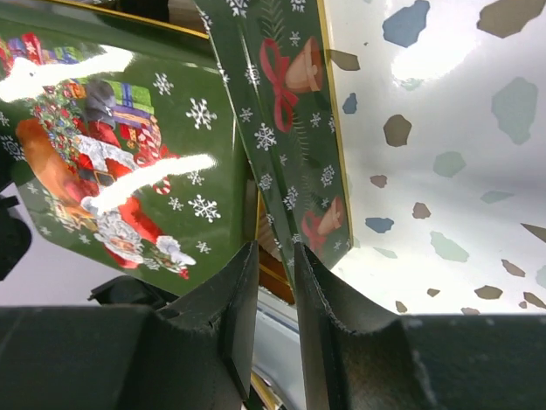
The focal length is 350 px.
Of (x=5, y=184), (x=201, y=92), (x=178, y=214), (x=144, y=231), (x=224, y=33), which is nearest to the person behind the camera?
(x=224, y=33)

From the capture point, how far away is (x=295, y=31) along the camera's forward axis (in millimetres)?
130

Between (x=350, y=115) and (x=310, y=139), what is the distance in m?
0.022

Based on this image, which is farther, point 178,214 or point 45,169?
point 45,169

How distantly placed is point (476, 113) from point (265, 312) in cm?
37.9

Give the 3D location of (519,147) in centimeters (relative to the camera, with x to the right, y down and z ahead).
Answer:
(8.4, -2.0, 11.4)

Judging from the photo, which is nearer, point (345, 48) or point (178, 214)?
point (345, 48)

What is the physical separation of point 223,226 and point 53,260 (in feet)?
2.248

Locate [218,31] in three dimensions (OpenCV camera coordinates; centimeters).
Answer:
(-1.7, -5.5, 11.0)

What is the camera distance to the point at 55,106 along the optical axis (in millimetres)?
178

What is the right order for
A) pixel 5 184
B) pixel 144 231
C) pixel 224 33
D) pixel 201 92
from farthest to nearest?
pixel 5 184, pixel 144 231, pixel 201 92, pixel 224 33

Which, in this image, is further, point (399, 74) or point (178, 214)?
point (178, 214)

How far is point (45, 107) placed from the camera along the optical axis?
18.2 cm

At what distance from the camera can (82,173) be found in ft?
0.663

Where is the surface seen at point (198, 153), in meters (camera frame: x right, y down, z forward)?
(-0.033, -0.023, 0.155)

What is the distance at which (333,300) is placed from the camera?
83 millimetres

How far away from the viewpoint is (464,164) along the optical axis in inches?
5.20

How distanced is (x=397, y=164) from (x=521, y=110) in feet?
0.180

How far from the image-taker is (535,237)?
12.8 centimetres

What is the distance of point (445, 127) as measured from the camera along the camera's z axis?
5.08 inches

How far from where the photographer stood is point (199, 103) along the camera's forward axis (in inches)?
5.43

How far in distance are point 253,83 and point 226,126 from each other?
2.3 cm

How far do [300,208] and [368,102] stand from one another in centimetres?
5.6
